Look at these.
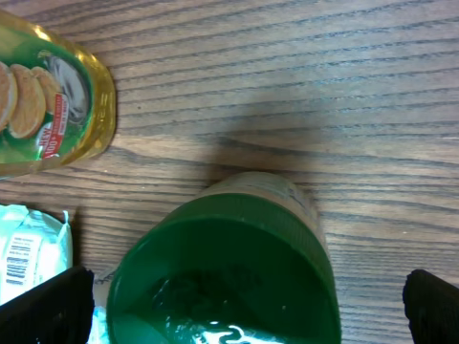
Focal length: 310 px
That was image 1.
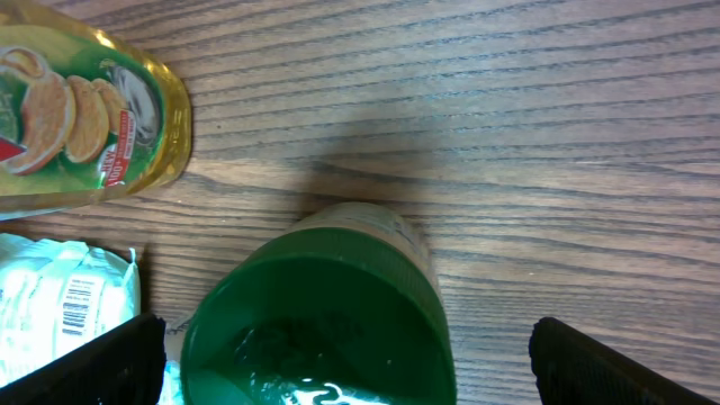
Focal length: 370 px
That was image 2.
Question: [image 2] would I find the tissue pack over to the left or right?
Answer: left

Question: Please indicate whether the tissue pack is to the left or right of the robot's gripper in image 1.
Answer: left

